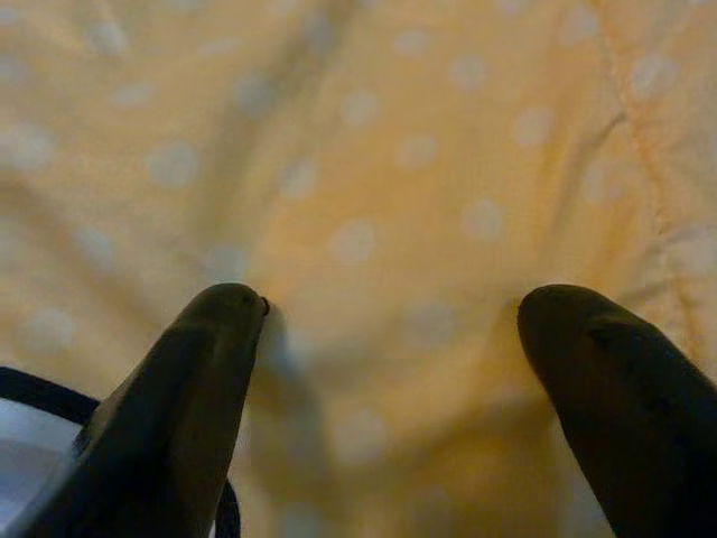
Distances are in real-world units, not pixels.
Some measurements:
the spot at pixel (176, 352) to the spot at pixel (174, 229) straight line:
1.8 inches
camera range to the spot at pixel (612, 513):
2.9 inches
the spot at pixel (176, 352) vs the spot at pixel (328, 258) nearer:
the spot at pixel (176, 352)
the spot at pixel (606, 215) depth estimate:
4.1 inches
